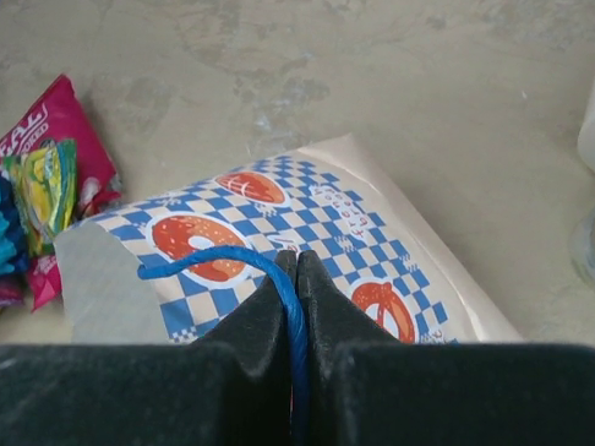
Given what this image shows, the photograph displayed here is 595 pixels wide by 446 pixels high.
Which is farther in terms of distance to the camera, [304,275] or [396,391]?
[304,275]

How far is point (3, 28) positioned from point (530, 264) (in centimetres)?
83.4

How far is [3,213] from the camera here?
1.858 feet

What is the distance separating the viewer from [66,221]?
54.1 cm

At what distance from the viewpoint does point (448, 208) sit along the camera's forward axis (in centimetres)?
50.6

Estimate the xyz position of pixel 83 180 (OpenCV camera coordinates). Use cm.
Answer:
(-25.0, -5.0, 56.1)

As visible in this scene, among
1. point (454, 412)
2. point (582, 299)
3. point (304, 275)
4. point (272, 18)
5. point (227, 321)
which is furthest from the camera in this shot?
point (272, 18)

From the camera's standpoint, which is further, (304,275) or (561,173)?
(561,173)

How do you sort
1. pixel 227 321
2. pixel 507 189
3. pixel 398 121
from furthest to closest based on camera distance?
pixel 398 121
pixel 507 189
pixel 227 321

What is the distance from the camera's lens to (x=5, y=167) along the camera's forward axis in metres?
0.589

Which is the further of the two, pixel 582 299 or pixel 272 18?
pixel 272 18

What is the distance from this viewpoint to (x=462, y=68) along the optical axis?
1.767 ft

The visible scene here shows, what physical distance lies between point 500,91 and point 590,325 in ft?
0.843

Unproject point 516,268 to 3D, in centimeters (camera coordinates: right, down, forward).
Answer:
(21.7, 4.5, 47.5)

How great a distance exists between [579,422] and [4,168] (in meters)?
0.681

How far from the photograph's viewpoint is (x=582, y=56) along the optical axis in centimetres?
50.6

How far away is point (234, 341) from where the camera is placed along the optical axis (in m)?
0.080

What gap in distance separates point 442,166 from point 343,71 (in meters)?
0.169

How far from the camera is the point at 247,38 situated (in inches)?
24.60

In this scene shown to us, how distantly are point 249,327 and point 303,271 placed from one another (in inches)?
1.51

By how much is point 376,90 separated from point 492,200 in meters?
0.184

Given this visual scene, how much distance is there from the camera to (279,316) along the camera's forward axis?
0.304 feet

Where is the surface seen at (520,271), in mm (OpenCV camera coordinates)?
(221, 48, 473)
